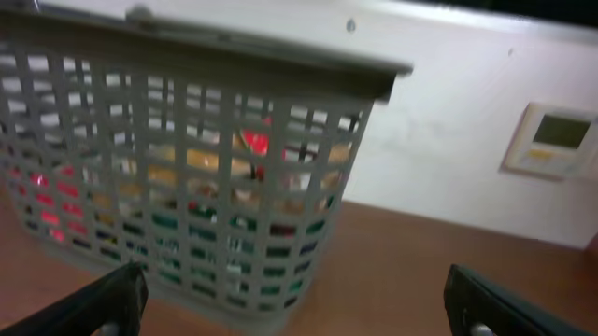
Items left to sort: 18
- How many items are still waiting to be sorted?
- There are 18 items left to sort.
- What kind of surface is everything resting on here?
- It's a plain brown surface, possibly a wooden tabletop.
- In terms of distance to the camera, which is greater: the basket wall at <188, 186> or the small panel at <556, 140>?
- the small panel
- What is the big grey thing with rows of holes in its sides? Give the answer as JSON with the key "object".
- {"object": "plastic basket"}
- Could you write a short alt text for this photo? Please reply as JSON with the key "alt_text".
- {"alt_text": "A blurry view of a grey slatted plastic basket with colourful items inside, standing on a brown surface in front of a white wall."}
